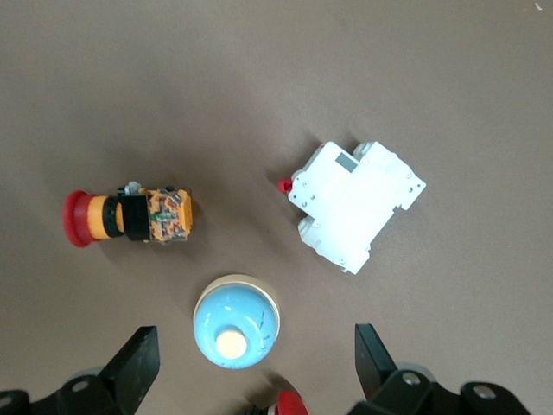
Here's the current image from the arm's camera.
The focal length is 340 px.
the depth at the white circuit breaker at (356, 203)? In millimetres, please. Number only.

208

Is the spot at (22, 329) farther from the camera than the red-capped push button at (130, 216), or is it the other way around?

spot at (22, 329)

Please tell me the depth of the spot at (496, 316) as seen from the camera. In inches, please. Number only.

10.1

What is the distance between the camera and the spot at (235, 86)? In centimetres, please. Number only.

23.0

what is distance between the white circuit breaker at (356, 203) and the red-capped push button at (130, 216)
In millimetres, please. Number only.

144

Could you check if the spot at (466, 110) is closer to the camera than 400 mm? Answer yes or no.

yes

